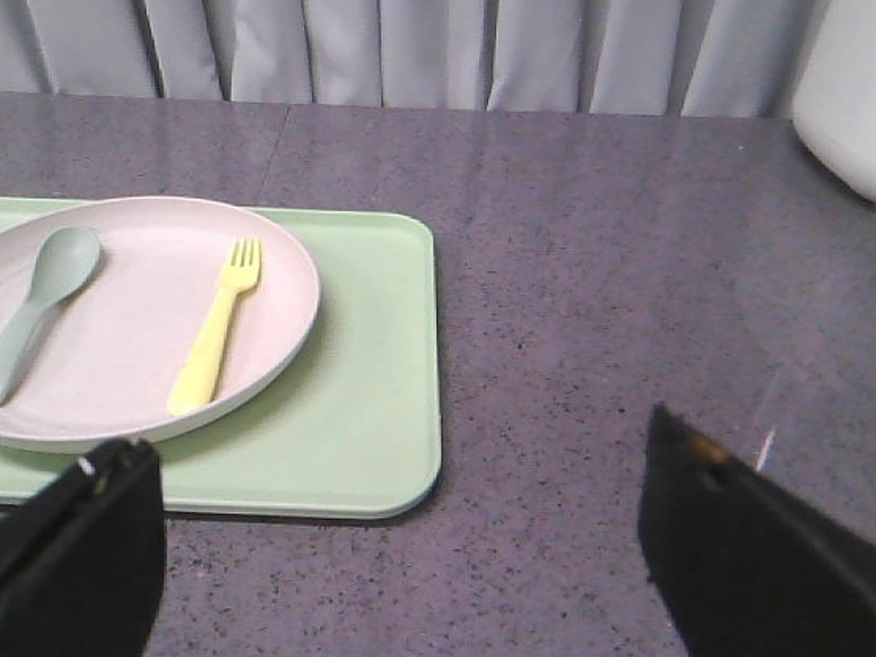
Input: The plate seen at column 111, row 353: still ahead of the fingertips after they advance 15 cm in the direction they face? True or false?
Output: true
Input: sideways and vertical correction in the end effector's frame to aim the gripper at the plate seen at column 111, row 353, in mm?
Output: left by 159 mm / down by 126 mm
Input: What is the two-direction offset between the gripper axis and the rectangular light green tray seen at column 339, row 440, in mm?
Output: left by 26 mm / down by 145 mm
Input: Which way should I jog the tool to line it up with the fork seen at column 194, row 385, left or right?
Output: left
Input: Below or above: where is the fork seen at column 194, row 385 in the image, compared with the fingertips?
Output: above
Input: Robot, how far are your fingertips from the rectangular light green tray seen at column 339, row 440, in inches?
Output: 11.1 in
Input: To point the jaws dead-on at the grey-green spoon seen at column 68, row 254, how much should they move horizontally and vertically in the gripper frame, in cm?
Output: left by 20.9 cm / down by 9.3 cm
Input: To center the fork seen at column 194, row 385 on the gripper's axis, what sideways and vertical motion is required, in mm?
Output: left by 105 mm / down by 130 mm
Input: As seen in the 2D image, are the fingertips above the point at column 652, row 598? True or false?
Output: true
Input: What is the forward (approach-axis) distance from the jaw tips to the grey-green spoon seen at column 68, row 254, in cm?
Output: 38.0 cm
